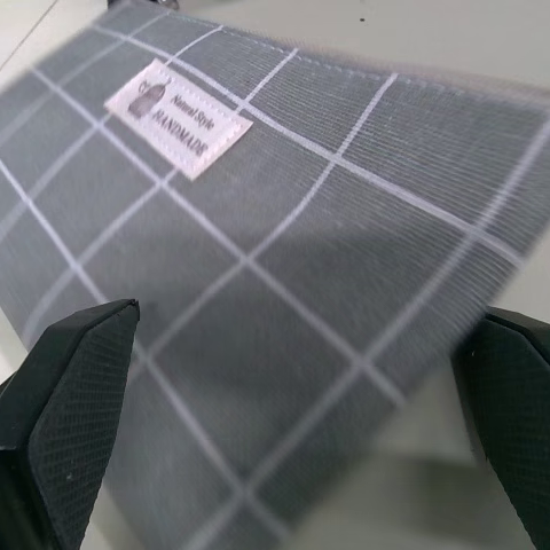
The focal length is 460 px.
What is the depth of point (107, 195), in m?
0.131
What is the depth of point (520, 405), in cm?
7.4
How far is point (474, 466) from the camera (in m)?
0.086
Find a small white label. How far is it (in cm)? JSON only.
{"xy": [177, 117], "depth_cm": 13.4}
